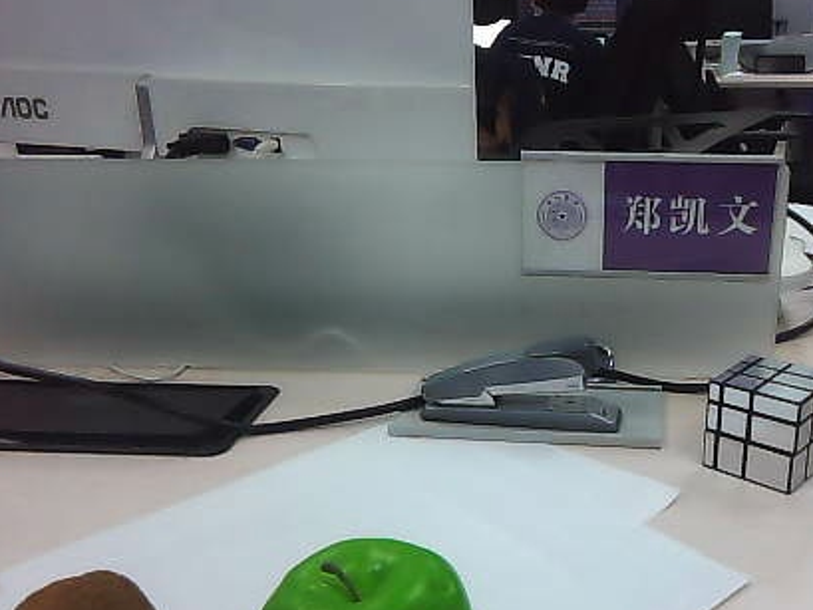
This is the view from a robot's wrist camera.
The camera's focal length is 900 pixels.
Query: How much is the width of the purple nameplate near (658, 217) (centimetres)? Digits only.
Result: 9
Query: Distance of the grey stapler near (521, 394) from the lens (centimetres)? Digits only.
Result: 60
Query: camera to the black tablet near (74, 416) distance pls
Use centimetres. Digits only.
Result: 62
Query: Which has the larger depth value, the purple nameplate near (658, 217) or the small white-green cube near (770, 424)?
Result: purple nameplate
